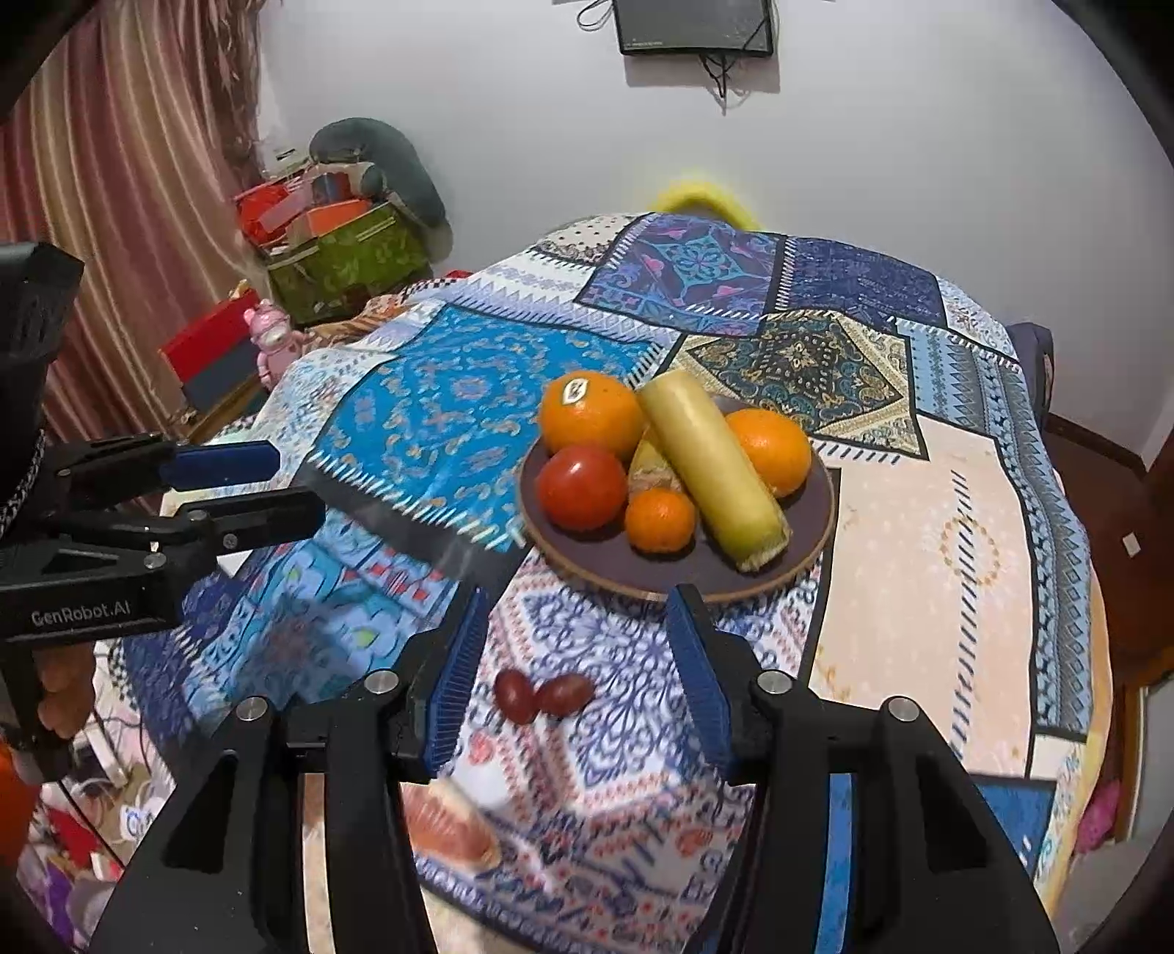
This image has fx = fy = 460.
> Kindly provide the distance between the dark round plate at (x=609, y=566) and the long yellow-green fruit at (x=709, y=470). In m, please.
0.071
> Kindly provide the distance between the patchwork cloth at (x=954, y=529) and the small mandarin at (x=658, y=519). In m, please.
0.209
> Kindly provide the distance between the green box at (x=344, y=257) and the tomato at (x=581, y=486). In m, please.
1.382
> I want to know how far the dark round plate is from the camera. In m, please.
0.232
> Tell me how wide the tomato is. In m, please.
0.048
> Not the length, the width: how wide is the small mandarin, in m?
0.039
